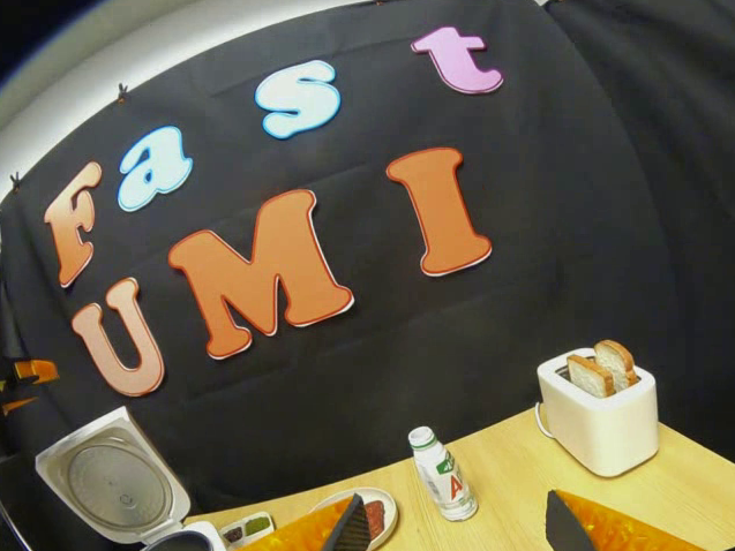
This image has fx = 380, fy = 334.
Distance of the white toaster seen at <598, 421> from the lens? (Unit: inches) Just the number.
14.5

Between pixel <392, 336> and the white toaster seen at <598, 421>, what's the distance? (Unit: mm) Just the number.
470

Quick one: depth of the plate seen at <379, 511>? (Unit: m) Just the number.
0.522

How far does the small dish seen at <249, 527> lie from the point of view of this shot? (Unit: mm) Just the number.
587

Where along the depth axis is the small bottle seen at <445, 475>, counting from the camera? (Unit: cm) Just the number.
43.2

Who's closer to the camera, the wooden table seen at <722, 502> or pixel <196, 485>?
wooden table seen at <722, 502>

